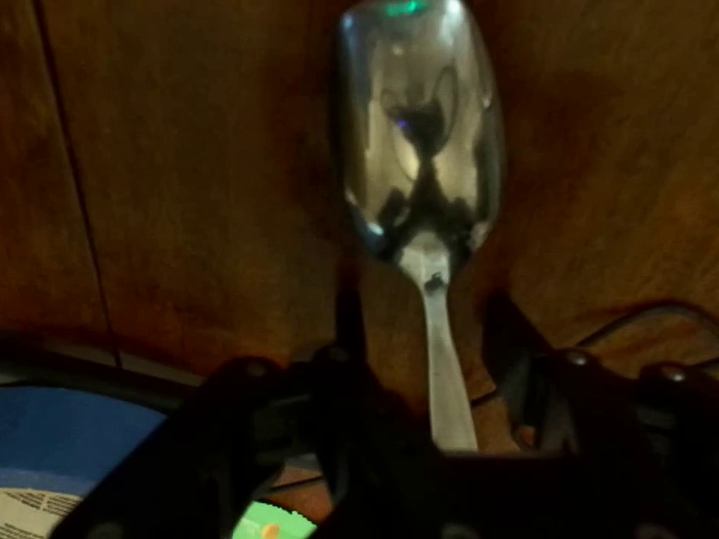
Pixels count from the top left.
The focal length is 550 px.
Find the distance between the surface at (146, 317) and the camera.
(a) 18.0 cm
(b) 9.2 cm
Answer: a
Find the distance between the surface at (371, 242) and the camera.
(a) 4.4 cm
(b) 13.7 cm
(c) 2.5 cm
(d) 7.7 cm
Answer: b
Find the distance between the surface at (460, 109) and the camera.
(a) 24.8 cm
(b) 11.8 cm
Answer: b
Find the distance between the surface at (585, 319) and the camera.
(a) 8.1 cm
(b) 17.5 cm
Answer: b
